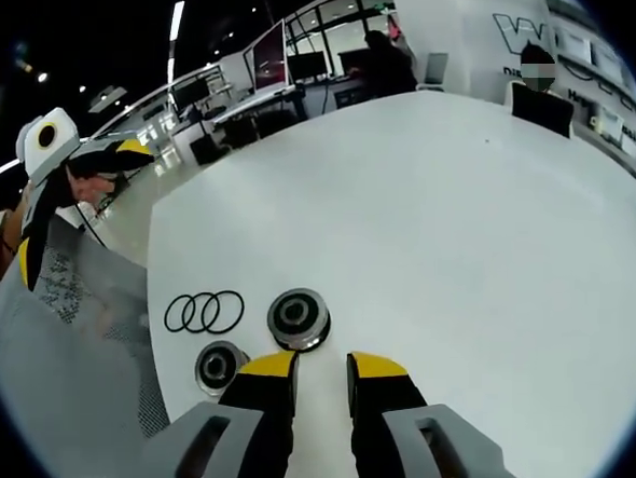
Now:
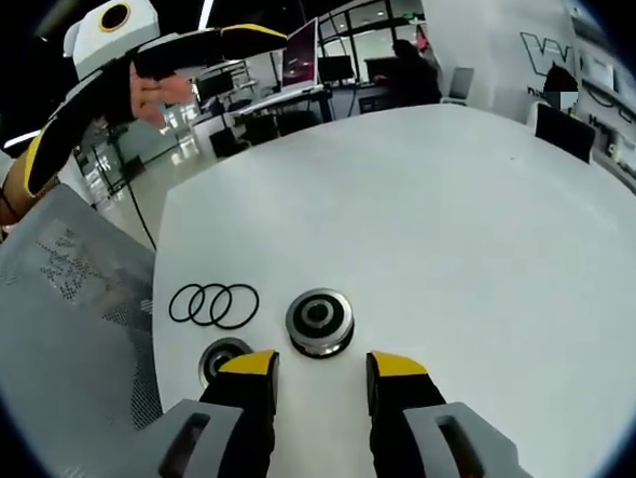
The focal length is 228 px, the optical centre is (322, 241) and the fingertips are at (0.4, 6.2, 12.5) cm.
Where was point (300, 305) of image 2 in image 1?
[278, 305]
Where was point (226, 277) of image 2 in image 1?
[214, 286]
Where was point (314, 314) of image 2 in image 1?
[291, 312]
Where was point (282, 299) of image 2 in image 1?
[264, 301]
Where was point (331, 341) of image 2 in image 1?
[309, 335]
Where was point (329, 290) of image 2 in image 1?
[305, 290]
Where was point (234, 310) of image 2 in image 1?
[222, 315]
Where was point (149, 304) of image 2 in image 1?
[146, 318]
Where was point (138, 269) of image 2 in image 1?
[131, 286]
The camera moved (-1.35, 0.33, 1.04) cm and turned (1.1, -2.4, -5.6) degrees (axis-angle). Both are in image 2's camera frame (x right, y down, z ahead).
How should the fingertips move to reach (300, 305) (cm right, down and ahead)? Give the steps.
In image 1: (278, 305)
Lens distortion: small
Without the rotation = (278, 305) rotated by (-1.1, 2.4, 5.6) degrees = (281, 305)
Shift in x = 281 - 300 = -19 px
Pixels from centre = 281 - 322 = -41 px
Depth = (focal length × move right - pixels from centre × move ahead) / shift = (228 × (-1.35) - (-41) × 1.04) / (-19) = (-307.8 - (-42.64)) / (-19) = -265.16 / (-19) = 14.0 cm
Right of the camera = (x - centre x) × depth / focal length = (300 - 322) × 14.0 / 228 = -1.4 cm
Down from the camera = (y - centre y) × depth / focal length = (305 - 241) × 14.0 / 228 = 3.9 cm
Offset = (right, down, depth) - fingertips = (-1.4, 3.9, 14.0) - (0.4, 6.2, 12.5) = (-1.8, -2.3, 1.5) cm
Between the fingers? no
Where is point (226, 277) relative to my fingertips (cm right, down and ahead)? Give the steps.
In image 1: (214, 286)
Lens distortion: small
Without the rotation = (214, 286) rotated by (-1.1, 2.4, 5.6) degrees = (221, 280)
Shift in x = 221 - 226 = -5 px, too small to triangulate
Depth by eye ≈ 19.7 cm
Right of the camera ≈ -8.9 cm
Down from the camera ≈ 3.4 cm
Offset = (right, down, depth) - fingertips = (-8.9, 3.4, 19.7) - (0.4, 6.2, 12.5) = (-9.3, -2.8, 7.2) cm
Between the fingers? no
